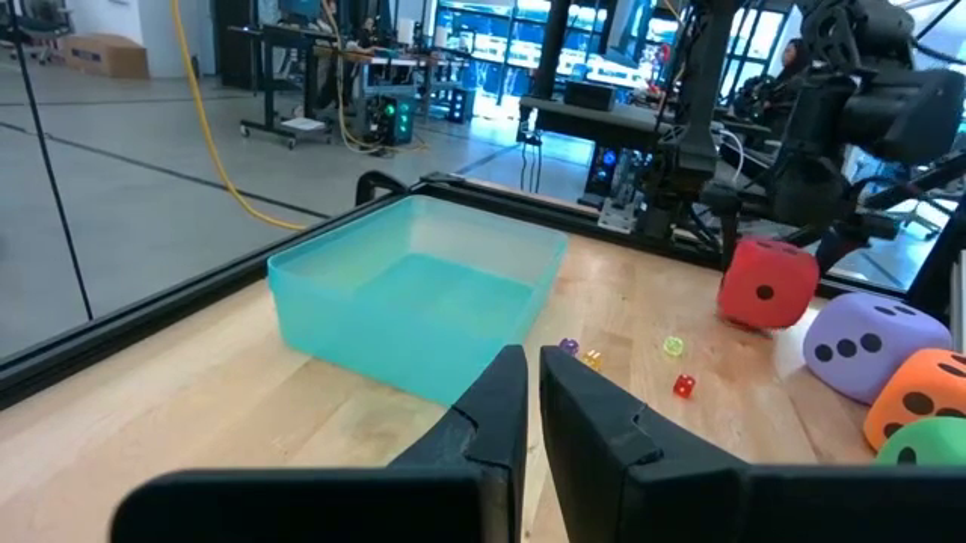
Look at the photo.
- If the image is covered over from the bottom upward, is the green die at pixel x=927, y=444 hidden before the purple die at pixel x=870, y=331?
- yes
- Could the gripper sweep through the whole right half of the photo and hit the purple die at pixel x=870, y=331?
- yes
